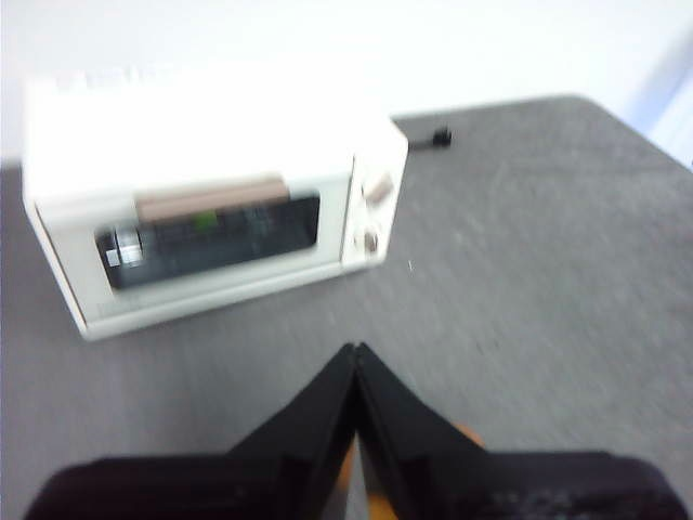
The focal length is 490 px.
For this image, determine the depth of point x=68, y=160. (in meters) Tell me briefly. Along the camera's viewing axis, point x=68, y=160 is 0.437 m out.
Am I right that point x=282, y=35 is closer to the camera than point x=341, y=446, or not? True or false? false
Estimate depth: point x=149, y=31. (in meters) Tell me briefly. The image puts point x=149, y=31 at a depth of 0.703 m.
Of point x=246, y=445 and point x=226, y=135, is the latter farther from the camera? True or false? true
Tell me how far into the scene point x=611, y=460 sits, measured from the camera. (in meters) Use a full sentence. From the viewpoint of this photo, point x=611, y=460 is 0.055 m away.
